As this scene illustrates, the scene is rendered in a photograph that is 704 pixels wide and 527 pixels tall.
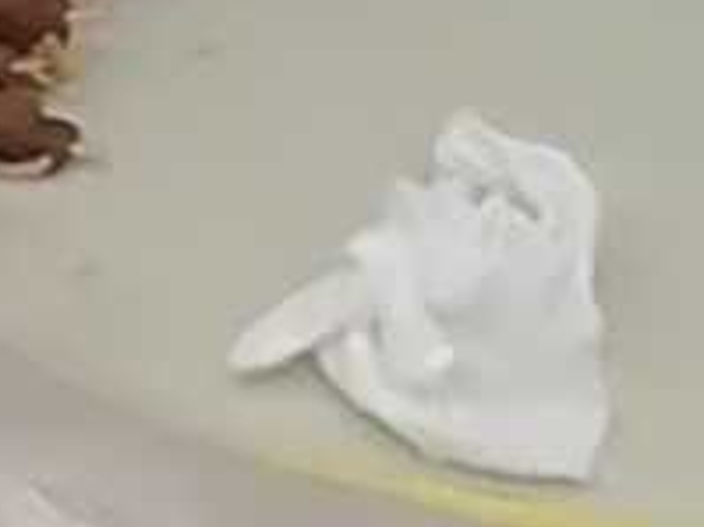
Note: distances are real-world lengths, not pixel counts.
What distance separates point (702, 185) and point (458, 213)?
0.098m

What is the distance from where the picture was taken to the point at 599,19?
0.744m

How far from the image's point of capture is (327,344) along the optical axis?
24.05 inches

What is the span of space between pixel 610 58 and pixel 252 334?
0.176m

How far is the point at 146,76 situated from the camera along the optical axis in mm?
730

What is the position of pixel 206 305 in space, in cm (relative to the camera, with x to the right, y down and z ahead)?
(-4.0, 1.2, 64.3)

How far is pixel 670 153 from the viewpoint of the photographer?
27.35 inches

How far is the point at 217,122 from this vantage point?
2.337ft

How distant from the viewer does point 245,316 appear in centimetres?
64.0

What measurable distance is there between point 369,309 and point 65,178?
4.96 inches

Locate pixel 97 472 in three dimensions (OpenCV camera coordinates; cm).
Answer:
(-6.1, 5.0, 56.5)

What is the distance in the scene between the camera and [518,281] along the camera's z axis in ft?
1.985

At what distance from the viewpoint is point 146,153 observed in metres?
0.700

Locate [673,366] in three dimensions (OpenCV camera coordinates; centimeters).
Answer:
(8.6, 2.7, 62.0)

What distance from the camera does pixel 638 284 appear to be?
650 mm
